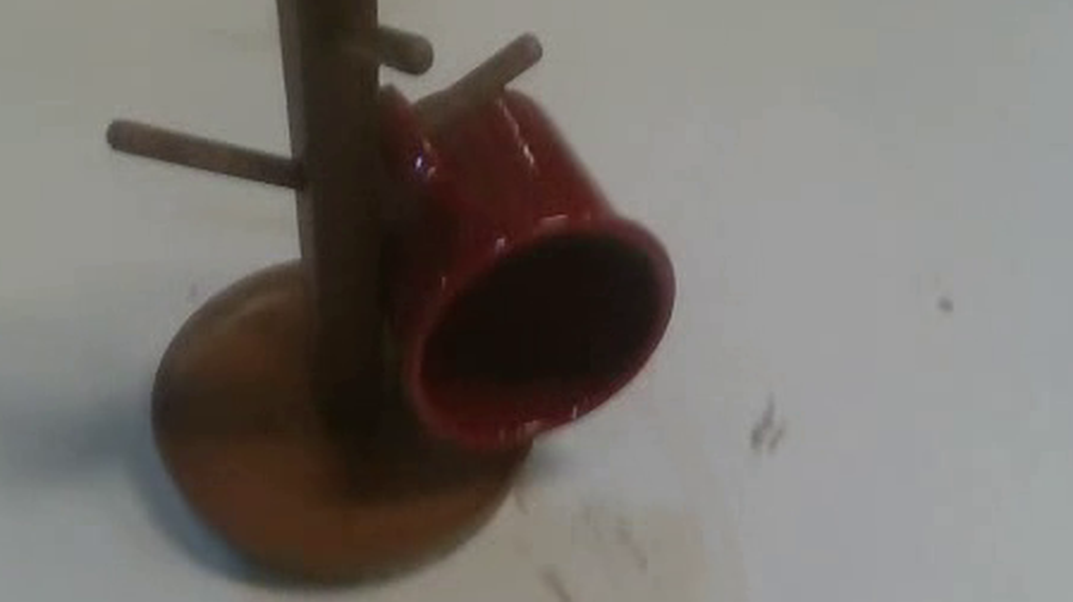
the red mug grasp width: 9.4 cm
